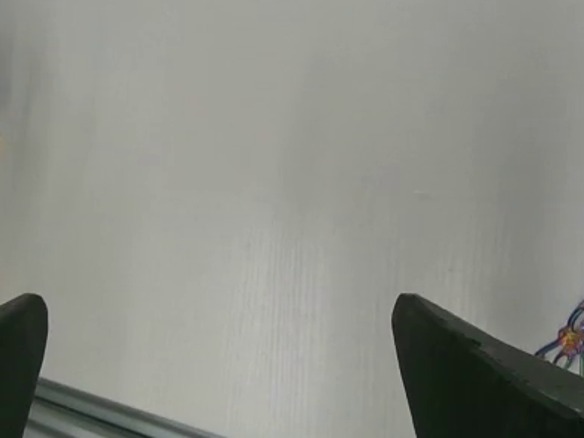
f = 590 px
the spot at <342, 181> camera distance ... 37.4 centimetres
closer one (the spot at <157, 12>, the spot at <527, 15>) ... The spot at <527, 15>
true distance the spot at <359, 65> to the spot at <157, 12> ... 18.8 centimetres
distant one of the spot at <578, 193>, the spot at <414, 338> ... The spot at <578, 193>
